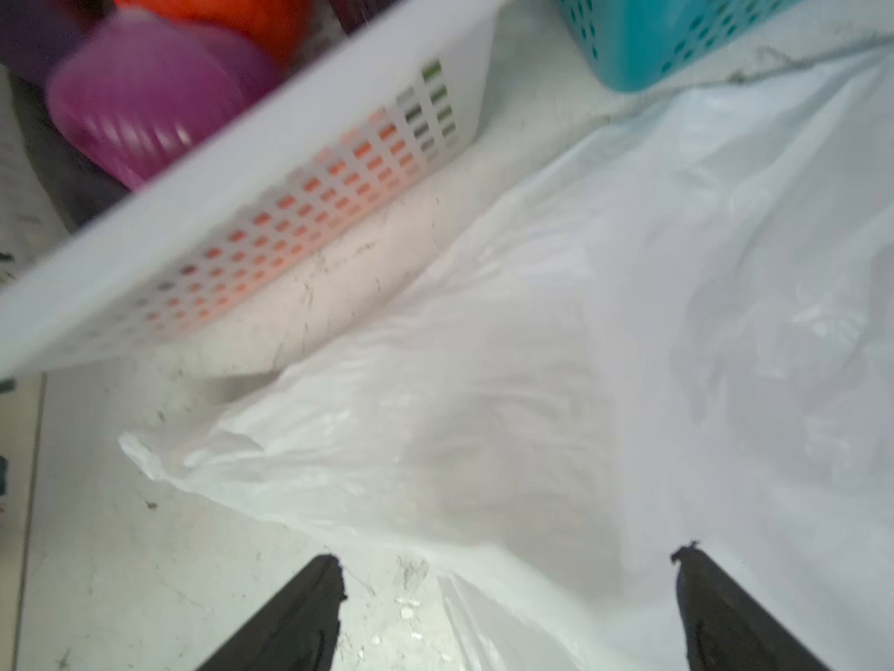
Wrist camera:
Question: Which way is the teal basket seen at (x=638, y=38) from the fingertips, left or right, and how far?
[1] 5.4 cm left [2] 5.4 cm right
Answer: [2]

Question: In the picture from the camera on the wrist, what's the up/down difference between the teal basket seen at (x=638, y=38) and the gripper's direction line?
[1] 11.7 cm down [2] 11.7 cm up
Answer: [2]

Question: Which way and how far, horizontally and vertically, to line the fingers up with the white lattice basket seen at (x=50, y=299)?
[1] 10.7 cm left, 5.4 cm up [2] 10.7 cm right, 5.4 cm up [3] 10.7 cm right, 5.4 cm down [4] 10.7 cm left, 5.4 cm down
Answer: [1]

Question: Would the hand remain short of the teal basket seen at (x=638, y=38) following a 5 cm forward move along its axis?
[1] No [2] Yes
Answer: [2]

Question: depth from camera for the white lattice basket seen at (x=50, y=299)
[1] 5.5 cm [2] 9.5 cm
Answer: [2]

